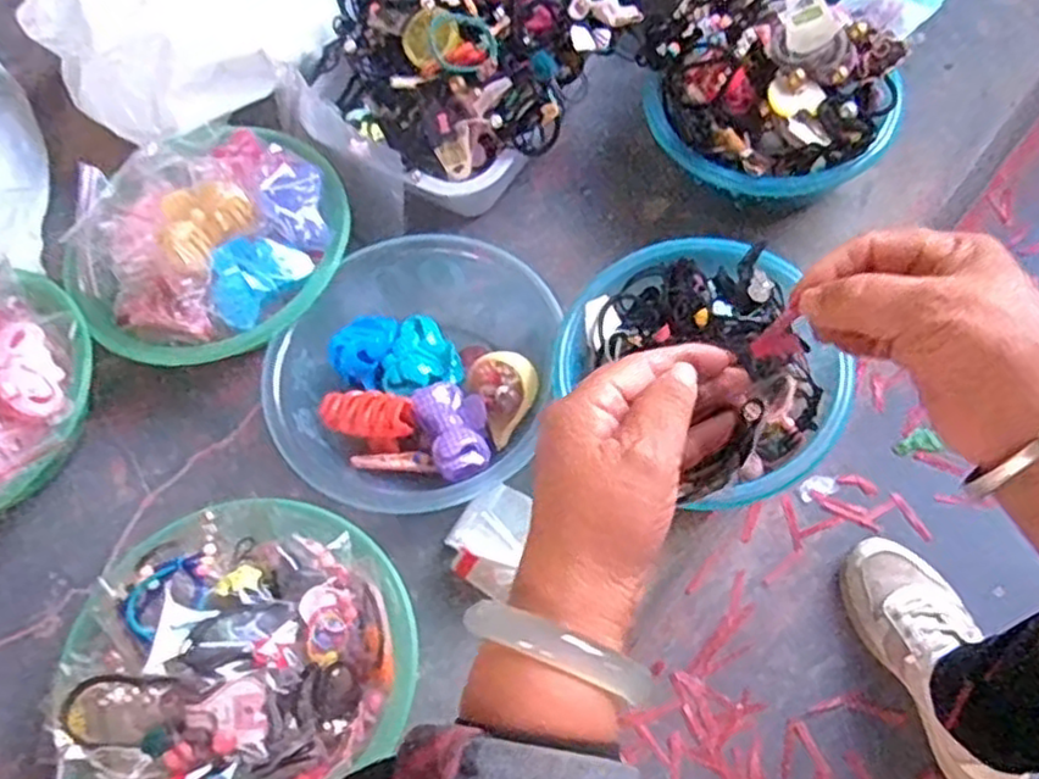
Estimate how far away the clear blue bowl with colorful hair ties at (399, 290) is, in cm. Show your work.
Edge pixels: (261, 372), (551, 370)
True span ≈ 24.2 cm
Apparent span = √((551 - 261)² + (372 - 370)²) = 290 px
Focal length ≈ 810 px
Depth = focal length × true span / apparent span = 810 × 24.2 / 290 = 67.6 cm
